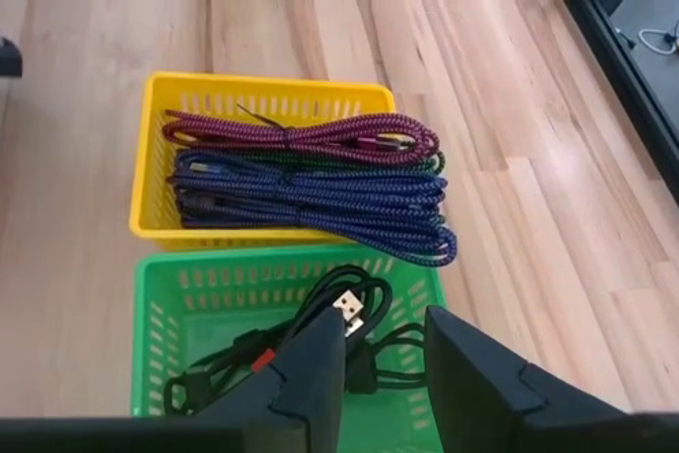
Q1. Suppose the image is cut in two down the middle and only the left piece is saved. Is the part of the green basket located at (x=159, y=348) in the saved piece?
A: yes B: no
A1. A

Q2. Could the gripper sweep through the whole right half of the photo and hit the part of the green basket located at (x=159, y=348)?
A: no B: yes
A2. A

